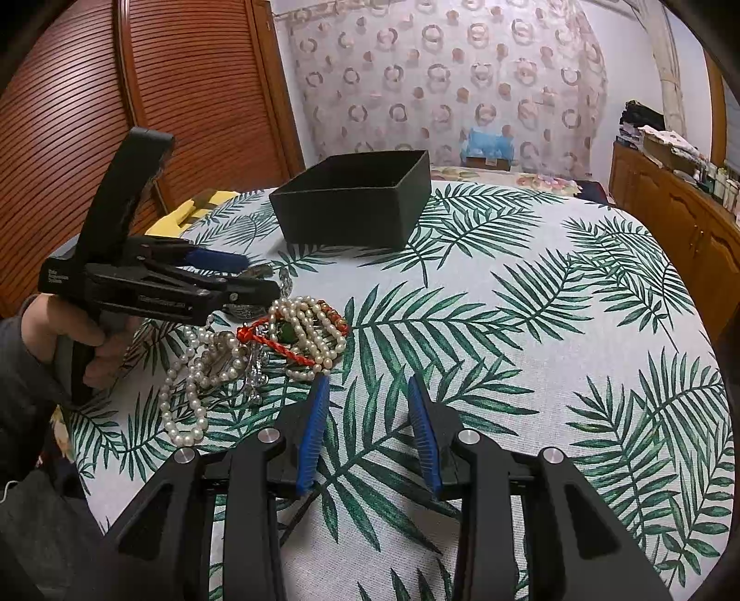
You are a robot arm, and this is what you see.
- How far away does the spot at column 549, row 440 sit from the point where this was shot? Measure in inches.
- It's roughly 4.1 inches from the lens.
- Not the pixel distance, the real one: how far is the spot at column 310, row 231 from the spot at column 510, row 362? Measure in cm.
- Close to 20.5 centimetres.
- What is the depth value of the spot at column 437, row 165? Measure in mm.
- Around 1899 millimetres.
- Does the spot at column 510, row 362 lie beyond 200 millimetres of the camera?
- Nope
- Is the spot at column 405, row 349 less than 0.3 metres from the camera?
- Yep
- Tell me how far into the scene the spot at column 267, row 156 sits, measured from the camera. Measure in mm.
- 1162 millimetres, roughly.
